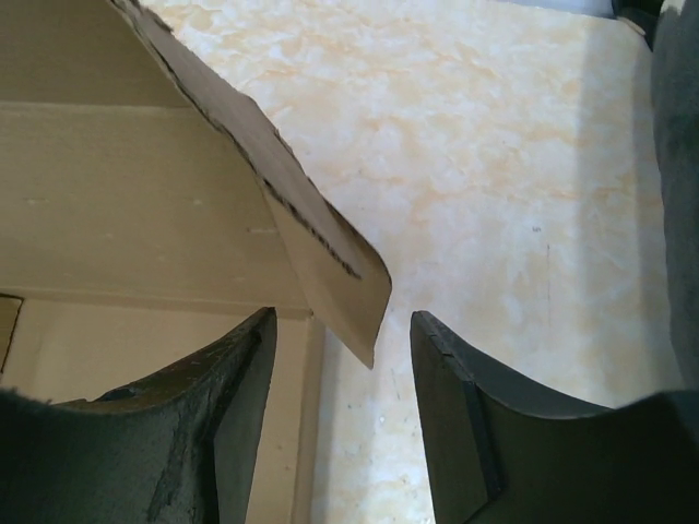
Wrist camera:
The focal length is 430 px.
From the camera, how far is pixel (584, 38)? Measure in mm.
391 millimeters.
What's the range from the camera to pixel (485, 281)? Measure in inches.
13.5 inches.
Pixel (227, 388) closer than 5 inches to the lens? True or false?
True.
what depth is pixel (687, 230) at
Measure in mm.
265 millimeters.
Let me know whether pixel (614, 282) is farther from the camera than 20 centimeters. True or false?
True.
